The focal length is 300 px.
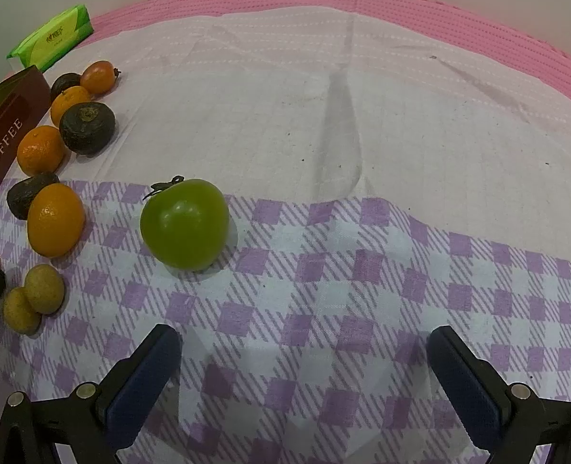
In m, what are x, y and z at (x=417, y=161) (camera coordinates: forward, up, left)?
(0.143, 0.038, -0.070)

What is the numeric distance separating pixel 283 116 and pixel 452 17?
1.002ft

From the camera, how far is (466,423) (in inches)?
2.47

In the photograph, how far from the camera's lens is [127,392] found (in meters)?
0.066

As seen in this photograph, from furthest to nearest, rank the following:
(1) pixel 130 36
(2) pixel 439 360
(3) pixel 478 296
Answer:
(1) pixel 130 36 → (3) pixel 478 296 → (2) pixel 439 360

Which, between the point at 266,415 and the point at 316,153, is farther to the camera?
the point at 316,153

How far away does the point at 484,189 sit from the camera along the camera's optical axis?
0.134 metres

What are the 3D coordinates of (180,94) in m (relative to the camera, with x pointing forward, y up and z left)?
(0.186, 0.099, 0.076)

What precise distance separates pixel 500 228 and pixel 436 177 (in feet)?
0.146

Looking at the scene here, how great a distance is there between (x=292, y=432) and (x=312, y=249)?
0.240 feet

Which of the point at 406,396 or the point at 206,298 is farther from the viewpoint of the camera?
the point at 206,298

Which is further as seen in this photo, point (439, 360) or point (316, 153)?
point (316, 153)

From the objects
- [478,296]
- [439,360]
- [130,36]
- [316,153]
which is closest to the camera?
[439,360]

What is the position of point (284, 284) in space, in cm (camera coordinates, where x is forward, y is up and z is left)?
(11.8, -2.1, 0.1)

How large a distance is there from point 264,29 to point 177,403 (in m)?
0.289

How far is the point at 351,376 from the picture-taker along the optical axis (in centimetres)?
9.2

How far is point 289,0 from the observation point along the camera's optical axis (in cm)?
26.8

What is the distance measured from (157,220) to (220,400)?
0.072m

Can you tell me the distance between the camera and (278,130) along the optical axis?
0.159 meters

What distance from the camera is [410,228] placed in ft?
0.397

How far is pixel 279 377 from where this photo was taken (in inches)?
4.02

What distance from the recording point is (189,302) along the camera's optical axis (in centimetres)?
11.7

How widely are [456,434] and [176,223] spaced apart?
5.36 inches
